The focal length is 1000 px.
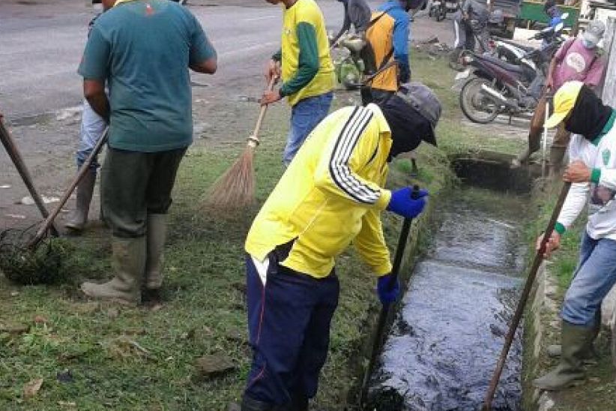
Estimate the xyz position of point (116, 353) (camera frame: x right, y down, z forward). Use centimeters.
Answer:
(-94, 73, 489)

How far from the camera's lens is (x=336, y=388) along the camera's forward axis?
540cm

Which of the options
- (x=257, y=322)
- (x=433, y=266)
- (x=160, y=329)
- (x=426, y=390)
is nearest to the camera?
(x=257, y=322)

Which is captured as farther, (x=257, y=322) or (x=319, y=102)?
(x=319, y=102)

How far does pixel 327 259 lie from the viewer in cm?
413

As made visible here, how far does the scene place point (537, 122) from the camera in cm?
1173

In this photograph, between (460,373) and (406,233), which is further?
(460,373)

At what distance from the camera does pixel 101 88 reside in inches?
210

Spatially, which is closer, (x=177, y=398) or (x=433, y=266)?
(x=177, y=398)

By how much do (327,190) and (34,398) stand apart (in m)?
1.63

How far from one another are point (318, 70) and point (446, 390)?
7.91 ft

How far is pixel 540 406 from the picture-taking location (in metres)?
5.59

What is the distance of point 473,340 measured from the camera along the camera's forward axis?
7649 millimetres

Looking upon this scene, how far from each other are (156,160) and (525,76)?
39.0 ft

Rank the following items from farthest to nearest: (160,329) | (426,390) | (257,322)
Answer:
(426,390) → (160,329) → (257,322)

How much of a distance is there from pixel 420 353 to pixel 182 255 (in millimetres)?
1921

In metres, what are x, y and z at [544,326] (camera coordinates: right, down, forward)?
(1.56, 0.80, 6.64)

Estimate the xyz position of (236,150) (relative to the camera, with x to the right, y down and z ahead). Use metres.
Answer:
(-0.75, -0.57, 10.37)

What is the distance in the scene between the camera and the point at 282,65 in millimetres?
7506

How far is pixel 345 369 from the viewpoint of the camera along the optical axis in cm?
566

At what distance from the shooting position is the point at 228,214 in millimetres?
7576

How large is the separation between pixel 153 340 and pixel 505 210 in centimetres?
726

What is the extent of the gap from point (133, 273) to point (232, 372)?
948mm
